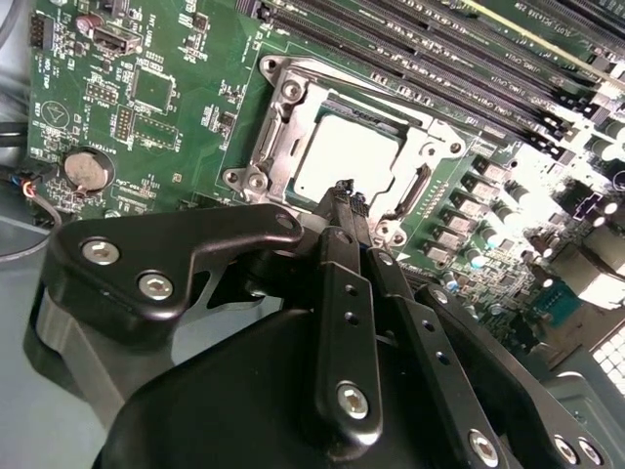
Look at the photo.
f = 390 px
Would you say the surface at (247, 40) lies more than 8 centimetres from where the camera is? yes
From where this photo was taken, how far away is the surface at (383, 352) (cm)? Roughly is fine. approximately 9 centimetres
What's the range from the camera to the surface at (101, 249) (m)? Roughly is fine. approximately 0.07 metres
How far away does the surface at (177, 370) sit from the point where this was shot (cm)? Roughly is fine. approximately 7 centimetres
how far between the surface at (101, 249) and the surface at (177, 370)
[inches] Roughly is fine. approximately 1 inch
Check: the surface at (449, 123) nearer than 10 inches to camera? yes
